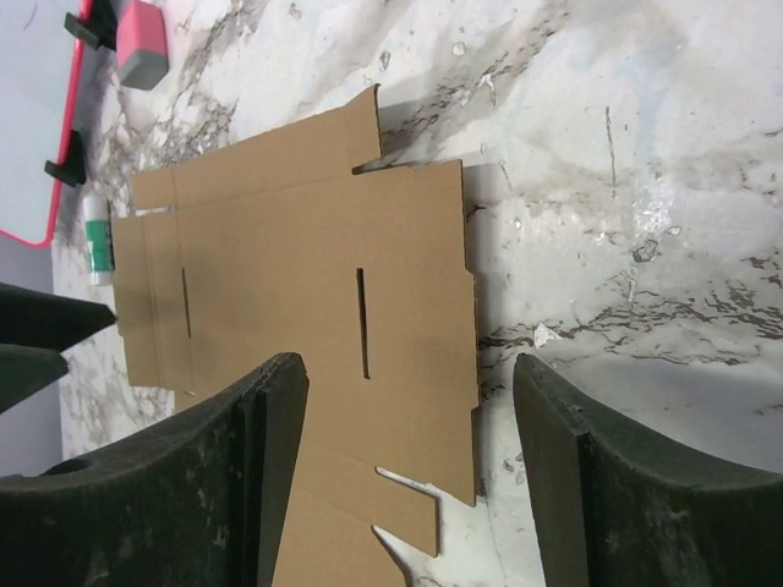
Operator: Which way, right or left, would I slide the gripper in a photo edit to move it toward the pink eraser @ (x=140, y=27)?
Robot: left
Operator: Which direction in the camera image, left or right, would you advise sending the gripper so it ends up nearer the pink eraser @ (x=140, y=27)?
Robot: left
